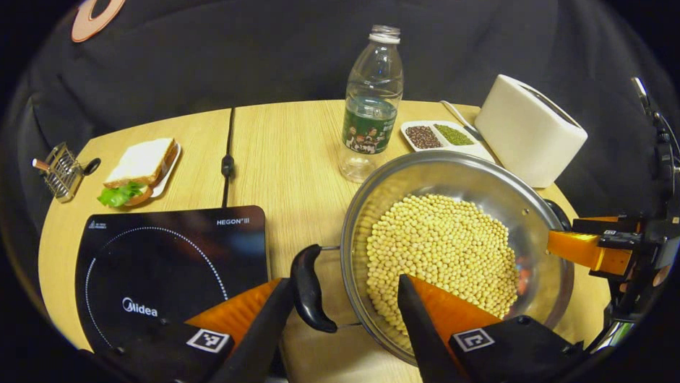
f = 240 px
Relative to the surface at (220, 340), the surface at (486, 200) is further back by 7.8 inches.
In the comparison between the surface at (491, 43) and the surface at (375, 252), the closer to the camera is the surface at (375, 252).
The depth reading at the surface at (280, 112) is 17.2 inches.
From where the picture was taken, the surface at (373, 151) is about 10.8 inches away.
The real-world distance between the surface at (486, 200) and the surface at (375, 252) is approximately 6.8 inches.
